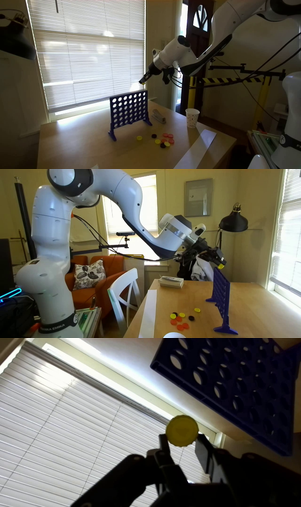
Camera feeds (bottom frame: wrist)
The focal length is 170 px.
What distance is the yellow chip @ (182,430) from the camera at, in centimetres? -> From the lens, the yellow chip @ (182,430) is about 16.2 centimetres away.
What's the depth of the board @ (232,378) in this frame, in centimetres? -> The distance from the camera to the board @ (232,378) is 23.8 centimetres.
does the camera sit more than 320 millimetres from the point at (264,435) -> no
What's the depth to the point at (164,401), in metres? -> The range from the camera to the point at (164,401) is 0.794 metres.
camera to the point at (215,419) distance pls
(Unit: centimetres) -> In this image, the depth of the point at (215,419) is roughly 73.9 centimetres.
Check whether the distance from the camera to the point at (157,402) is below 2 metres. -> yes
